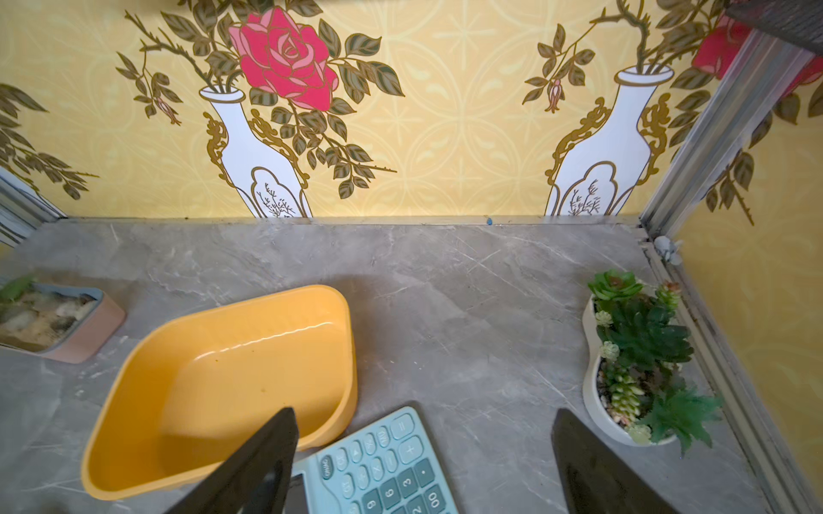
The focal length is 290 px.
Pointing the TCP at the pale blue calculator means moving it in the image down.
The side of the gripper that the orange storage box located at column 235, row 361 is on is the left.
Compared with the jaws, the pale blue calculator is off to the left.
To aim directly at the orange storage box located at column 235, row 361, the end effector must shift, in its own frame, down.
